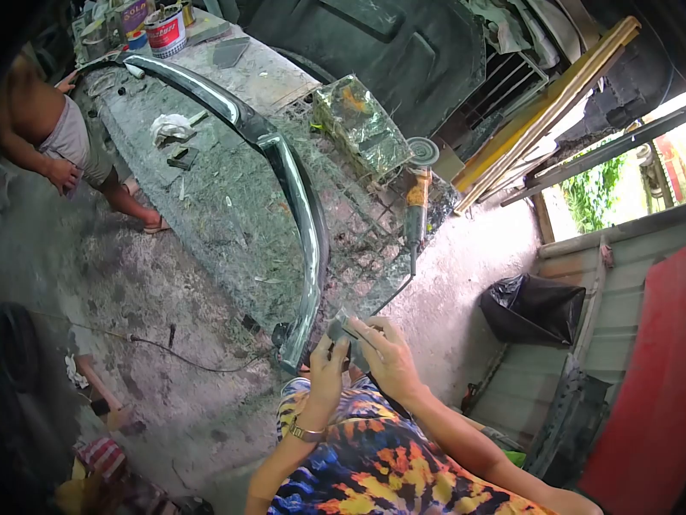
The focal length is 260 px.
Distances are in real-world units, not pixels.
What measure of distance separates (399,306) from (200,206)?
1.226 meters

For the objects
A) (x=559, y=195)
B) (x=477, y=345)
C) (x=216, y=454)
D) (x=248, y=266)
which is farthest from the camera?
(x=559, y=195)

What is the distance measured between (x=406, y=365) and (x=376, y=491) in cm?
18.9

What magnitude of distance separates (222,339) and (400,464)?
1222 millimetres

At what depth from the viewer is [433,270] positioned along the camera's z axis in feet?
5.258

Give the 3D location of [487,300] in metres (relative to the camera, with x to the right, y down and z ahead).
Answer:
(1.006, 0.299, 1.618)

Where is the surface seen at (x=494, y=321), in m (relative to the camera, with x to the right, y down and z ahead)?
(1.069, 0.452, 1.607)

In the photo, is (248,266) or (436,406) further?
(248,266)

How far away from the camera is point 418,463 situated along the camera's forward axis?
25.4 centimetres

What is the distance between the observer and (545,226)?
1.863 m

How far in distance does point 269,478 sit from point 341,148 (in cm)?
70.6

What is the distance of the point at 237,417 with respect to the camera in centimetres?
117.4

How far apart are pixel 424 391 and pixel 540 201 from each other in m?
2.458

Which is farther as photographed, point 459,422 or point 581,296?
point 581,296

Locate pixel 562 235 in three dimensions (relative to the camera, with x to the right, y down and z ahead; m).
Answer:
(2.144, -0.234, 1.903)

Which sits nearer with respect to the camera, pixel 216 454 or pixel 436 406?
pixel 436 406

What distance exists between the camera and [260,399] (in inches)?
48.23

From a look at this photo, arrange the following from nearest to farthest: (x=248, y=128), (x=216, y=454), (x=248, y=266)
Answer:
1. (x=248, y=266)
2. (x=248, y=128)
3. (x=216, y=454)

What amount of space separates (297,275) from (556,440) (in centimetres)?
95.0

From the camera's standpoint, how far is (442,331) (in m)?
1.529

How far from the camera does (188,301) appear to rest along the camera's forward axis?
48.46 inches

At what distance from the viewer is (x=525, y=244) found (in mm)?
1859

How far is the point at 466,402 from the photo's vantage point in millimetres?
1450
